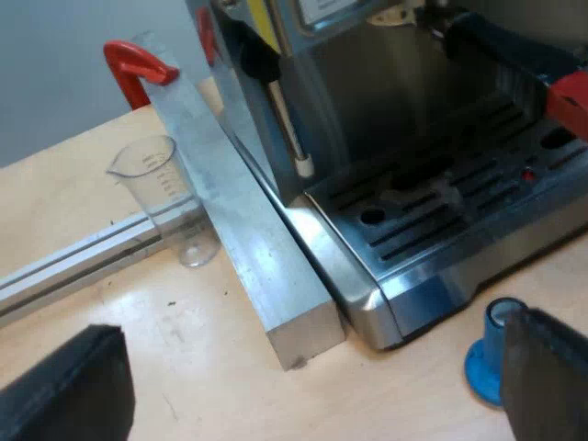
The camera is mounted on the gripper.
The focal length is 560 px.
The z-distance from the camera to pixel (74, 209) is 0.61 meters.
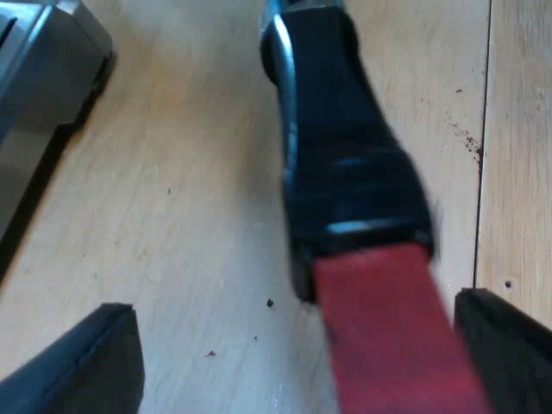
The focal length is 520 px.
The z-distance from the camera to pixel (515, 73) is 0.33 meters.
